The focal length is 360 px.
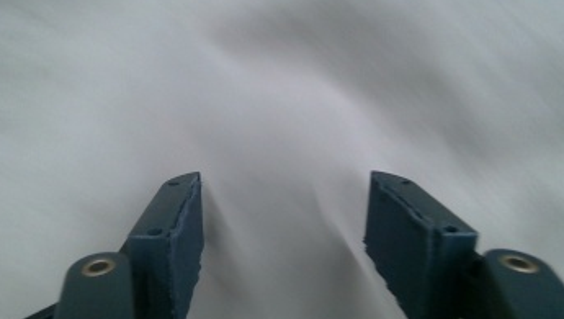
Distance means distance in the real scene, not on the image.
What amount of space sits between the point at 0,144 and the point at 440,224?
142 mm

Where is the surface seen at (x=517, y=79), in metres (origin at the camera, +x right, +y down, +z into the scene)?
(0.117, -0.040, 0.187)

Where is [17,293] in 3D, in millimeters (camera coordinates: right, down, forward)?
(-83, 42, 103)

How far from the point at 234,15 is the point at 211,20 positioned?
1.1cm

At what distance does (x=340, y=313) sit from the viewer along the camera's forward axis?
0.12m

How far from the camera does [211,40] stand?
159 mm

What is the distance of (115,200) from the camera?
12.1cm

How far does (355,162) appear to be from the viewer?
14.8 centimetres

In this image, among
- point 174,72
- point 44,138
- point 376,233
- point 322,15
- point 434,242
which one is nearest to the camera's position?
point 434,242

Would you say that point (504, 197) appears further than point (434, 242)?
Yes

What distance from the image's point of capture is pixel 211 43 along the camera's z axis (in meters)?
0.16

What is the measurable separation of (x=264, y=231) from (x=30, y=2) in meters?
0.14

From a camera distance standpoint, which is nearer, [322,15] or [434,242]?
[434,242]

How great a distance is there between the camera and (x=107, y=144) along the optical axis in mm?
129

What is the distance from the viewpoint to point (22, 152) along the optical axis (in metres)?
0.12

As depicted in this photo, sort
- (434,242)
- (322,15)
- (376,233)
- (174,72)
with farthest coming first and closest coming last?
(322,15) → (174,72) → (376,233) → (434,242)

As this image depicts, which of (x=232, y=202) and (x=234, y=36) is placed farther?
(x=234, y=36)

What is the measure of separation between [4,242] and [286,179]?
3.90 inches

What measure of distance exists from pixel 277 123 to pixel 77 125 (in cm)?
7.7

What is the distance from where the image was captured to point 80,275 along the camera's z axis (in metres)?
0.06

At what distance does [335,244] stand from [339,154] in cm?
3.7

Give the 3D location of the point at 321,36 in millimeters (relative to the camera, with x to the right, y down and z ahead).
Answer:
(18, -58, 172)

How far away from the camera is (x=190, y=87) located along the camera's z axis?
0.480 feet
